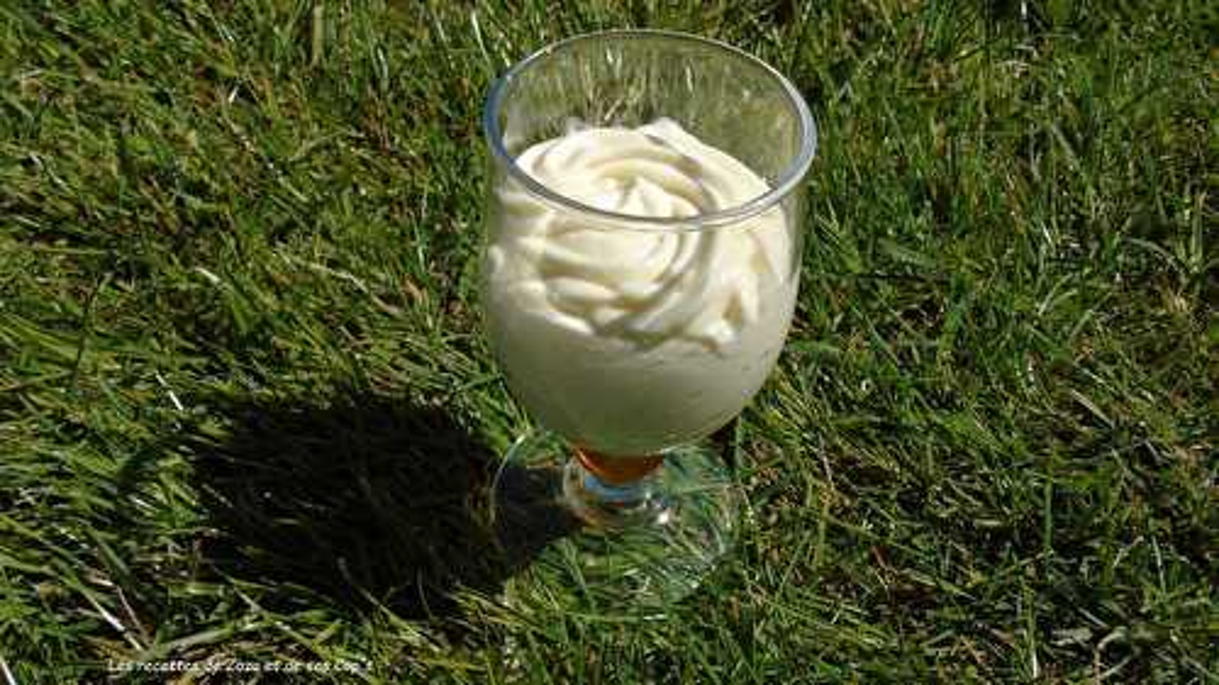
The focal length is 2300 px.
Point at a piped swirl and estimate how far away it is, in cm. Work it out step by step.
Pixel: (637, 254)
Opposite edges: (501, 218), (788, 259)
Size in the image = sqrt((788 - 501)**2 + (259 - 218)**2) = 290 px
True size ~ 6.6 cm
Distance from the camera = focal length * true size / size in the image = 2300 * 6.6 / 290 = 52.3 cm
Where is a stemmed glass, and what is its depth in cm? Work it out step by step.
Pixel: (635, 298)
Opposite edges: (610, 610), (659, 35)
Size in the image = sqrt((659 - 610)**2 + (610 - 35)**2) = 577 px
True size ~ 13.6 cm
Distance from the camera = focal length * true size / size in the image = 2300 * 13.6 / 577 = 54.2 cm
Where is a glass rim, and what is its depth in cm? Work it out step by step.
Pixel: (671, 223)
Opposite edges: (483, 118), (815, 154)
Size in the image = sqrt((815 - 483)**2 + (154 - 118)**2) = 334 px
True size ~ 7.6 cm
Distance from the camera = focal length * true size / size in the image = 2300 * 7.6 / 334 = 52.3 cm
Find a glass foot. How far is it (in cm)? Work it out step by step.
Pixel: (610, 527)
Opposite edges: (496, 530), (737, 525)
Size in the image = sqrt((737 - 496)**2 + (530 - 525)**2) = 241 px
True size ~ 6.7 cm
Distance from the camera = focal length * true size / size in the image = 2300 * 6.7 / 241 = 63.9 cm
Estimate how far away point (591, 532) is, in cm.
63.4
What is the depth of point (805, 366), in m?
0.67
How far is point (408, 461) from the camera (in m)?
0.63
